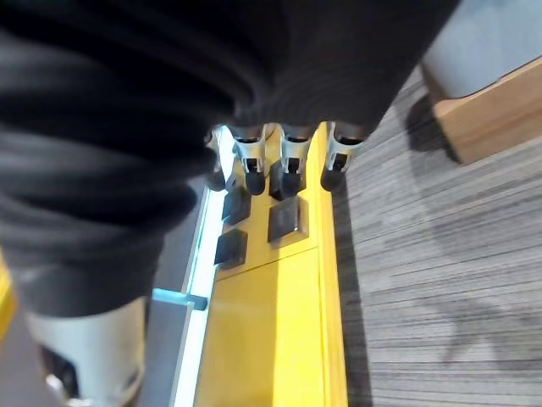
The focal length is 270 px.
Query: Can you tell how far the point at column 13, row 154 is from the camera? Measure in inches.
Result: 2.0 inches
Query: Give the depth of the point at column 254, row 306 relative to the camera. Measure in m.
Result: 0.666 meters
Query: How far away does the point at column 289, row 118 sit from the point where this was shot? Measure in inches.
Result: 4.2 inches
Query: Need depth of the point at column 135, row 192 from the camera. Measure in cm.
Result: 6.2 centimeters
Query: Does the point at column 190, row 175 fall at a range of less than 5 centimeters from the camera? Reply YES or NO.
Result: NO
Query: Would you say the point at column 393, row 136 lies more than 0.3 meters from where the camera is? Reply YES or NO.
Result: YES
